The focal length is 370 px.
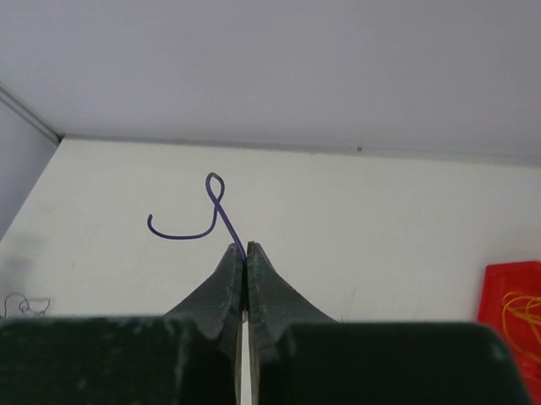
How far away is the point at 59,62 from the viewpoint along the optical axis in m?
0.673

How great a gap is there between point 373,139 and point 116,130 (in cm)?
59.3

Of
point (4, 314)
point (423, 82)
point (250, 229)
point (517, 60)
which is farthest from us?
point (4, 314)

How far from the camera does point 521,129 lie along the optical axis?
0.537m

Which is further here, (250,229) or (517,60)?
(250,229)

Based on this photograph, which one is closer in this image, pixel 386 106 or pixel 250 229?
pixel 386 106

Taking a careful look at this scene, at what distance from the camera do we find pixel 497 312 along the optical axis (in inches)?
17.81

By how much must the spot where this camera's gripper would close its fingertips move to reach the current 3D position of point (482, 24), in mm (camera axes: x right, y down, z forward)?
(243, -216, 267)

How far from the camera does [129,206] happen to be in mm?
761

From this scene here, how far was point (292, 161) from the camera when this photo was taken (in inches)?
27.44

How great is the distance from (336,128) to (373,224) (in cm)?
17.7

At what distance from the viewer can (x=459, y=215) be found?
1.840ft

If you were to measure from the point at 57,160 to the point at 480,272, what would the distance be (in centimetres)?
96.0

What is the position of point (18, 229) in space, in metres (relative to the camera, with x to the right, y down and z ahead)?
(-0.605, 0.064, 0.833)

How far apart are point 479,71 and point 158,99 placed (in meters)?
0.533

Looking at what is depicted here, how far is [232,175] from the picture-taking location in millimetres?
722

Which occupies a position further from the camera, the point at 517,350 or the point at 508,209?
the point at 508,209

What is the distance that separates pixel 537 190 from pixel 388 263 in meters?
0.237

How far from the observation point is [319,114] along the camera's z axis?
0.616 meters

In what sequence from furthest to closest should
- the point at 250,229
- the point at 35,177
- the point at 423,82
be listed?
1. the point at 35,177
2. the point at 250,229
3. the point at 423,82

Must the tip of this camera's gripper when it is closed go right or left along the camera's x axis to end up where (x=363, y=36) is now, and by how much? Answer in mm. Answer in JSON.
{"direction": "right", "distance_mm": 126}

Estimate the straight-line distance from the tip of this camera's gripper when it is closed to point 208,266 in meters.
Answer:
0.507

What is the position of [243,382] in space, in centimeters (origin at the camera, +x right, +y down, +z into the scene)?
(-0.6, 3.6, 7.2)

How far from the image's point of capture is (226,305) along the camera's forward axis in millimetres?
82

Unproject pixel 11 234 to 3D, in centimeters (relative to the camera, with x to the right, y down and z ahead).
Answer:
(-62.1, 7.8, 83.1)

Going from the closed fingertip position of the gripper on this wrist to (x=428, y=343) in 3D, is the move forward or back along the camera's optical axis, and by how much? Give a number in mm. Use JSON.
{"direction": "back", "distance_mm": 116}

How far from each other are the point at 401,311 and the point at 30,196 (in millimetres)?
882
